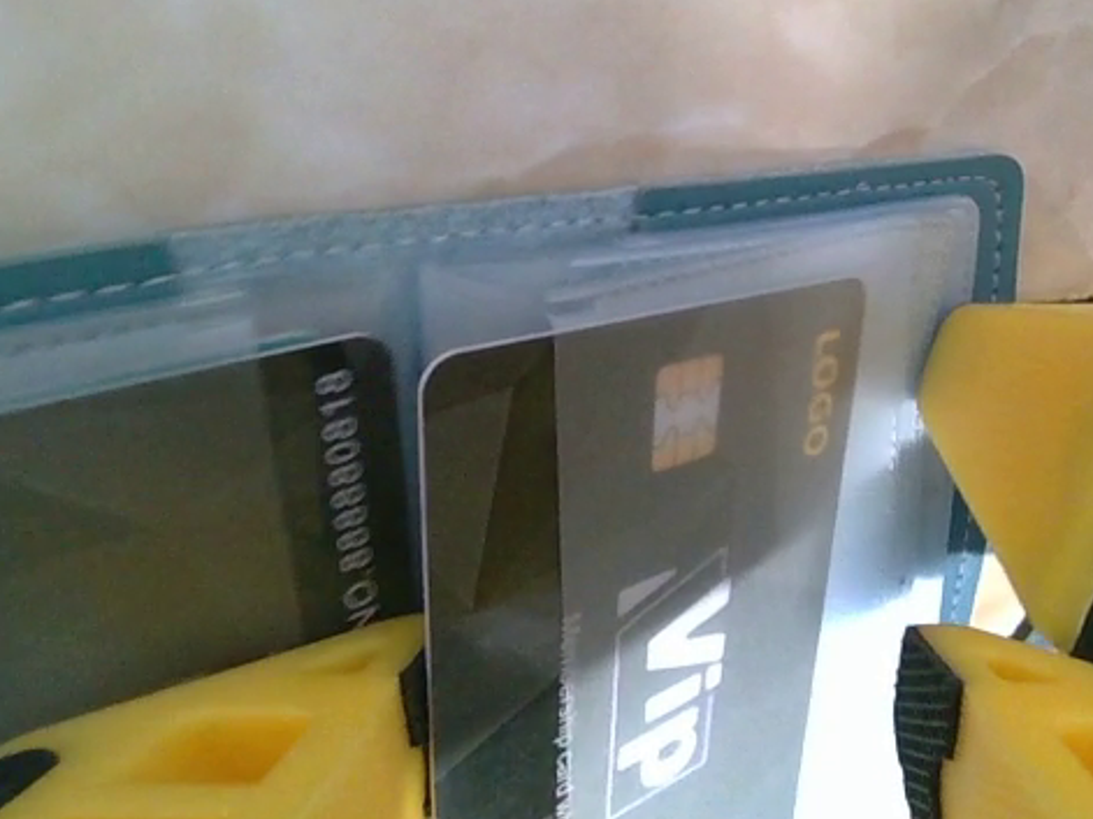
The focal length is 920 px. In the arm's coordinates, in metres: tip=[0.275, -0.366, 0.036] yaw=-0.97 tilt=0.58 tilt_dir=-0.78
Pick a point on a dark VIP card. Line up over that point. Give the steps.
Dark VIP card: pixel (163, 532)
Going straight down, the gripper lands at: (636, 614)
Error right in the image ≈ -0.043 m
Error up in the image ≈ 0.020 m
Image right, in the arm's axes = (cos(yaw), sin(yaw)) = (cos(-0.97), sin(-0.97)) = (0.565, -0.825)
Image up, in the arm's axes = (-sin(yaw), cos(yaw)) = (0.825, 0.565)
Move = error right · image right + error up · image up = -0.043 · (0.565, -0.825) + 0.020 · (0.825, 0.565) = (-0.008, 0.047) m
Goal = tip + move = (0.275, -0.366) + (-0.008, 0.047) = (0.267, -0.319) m
Length of the move = √((-0.008)² + 0.047²) = 0.048 m
Lined up before the move (within 0.02 m)? 0.048 ≥ 0.02, so no
